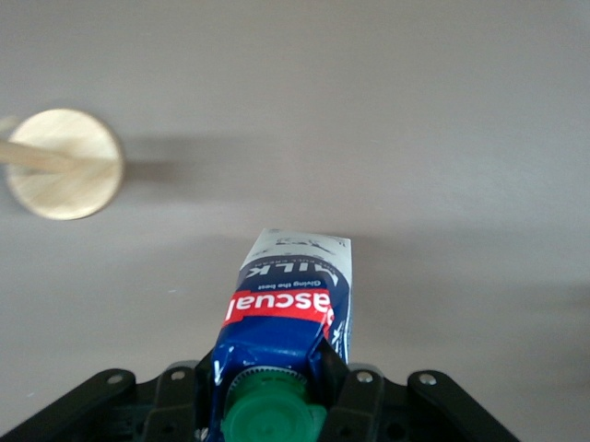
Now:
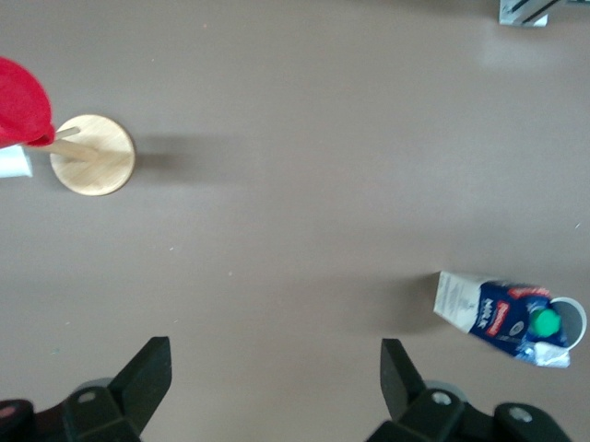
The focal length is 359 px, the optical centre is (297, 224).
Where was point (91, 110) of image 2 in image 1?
[64, 103]
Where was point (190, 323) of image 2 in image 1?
hidden
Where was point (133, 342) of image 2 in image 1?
hidden
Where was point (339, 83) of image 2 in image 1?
[400, 62]
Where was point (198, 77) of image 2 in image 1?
[208, 57]
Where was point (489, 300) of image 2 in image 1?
out of view
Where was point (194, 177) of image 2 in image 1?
[203, 192]
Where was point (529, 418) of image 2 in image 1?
on the gripper
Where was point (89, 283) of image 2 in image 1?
[60, 338]
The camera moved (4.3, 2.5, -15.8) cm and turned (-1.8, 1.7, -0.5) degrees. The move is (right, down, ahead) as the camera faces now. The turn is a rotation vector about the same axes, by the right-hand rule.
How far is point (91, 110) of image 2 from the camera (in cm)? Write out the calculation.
Same point in image 1: (64, 103)
Lens distortion: small
With the camera's turn undone = (64, 103) rotated by (1.8, -1.7, 0.5) degrees = (47, 86)
Parallax in x = 47 - 91 = -44 px
Pixels from centre = 47 - 297 = -250 px
Depth = (focal length × move right - pixels from centre × move ahead) / parallax = (359 × 4.3 - (-250) × (-15.8)) / (-44) = (1543.7 - 3950) / (-44) = -2406.3 / (-44) = 54.7 cm
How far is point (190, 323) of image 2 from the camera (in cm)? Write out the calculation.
Same point in image 1: hidden, so can't triangulate
Depth ≈ 58.5 cm
